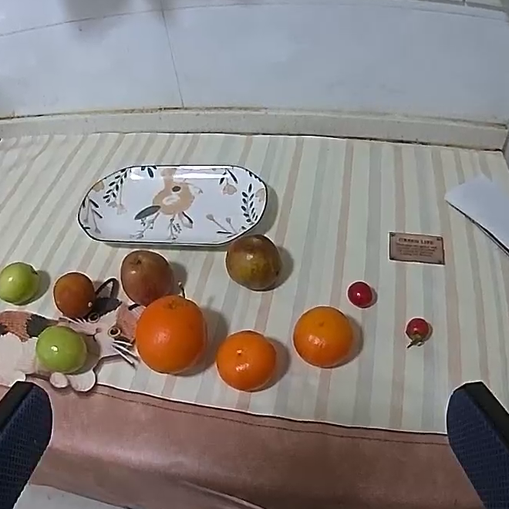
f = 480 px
Q: need width of the orange seen at (245, 353)
A: about 0.061 m
Q: Next: the striped cloth seen at (339, 197) or the orange seen at (245, 353), which is closer to the camera?
A: the orange
Q: Tell me the distance from the viewpoint to the patterned white plate seen at (151, 203).
A: about 0.688 m
Q: how far away is the patterned white plate seen at (151, 203) from the striped cloth seen at (339, 197)
A: about 0.273 m
